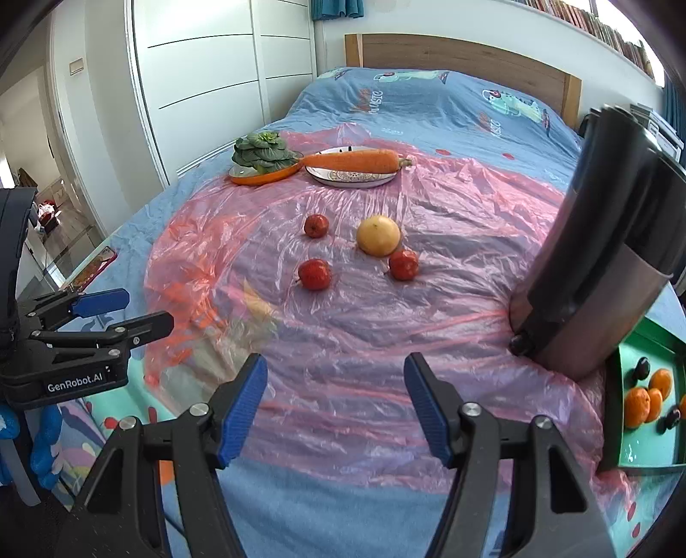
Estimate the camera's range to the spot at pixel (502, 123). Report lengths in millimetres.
Looks like 798 mm.
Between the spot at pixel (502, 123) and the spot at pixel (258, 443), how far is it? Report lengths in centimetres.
About 129.6 cm, straight-line.
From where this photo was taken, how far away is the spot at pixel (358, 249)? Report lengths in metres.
Somewhere near 0.325 m.
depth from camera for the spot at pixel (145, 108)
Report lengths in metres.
Estimated at 0.629 m.
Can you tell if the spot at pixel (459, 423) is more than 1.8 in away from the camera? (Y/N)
Y.
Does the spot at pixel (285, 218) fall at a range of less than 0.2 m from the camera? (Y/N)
N.
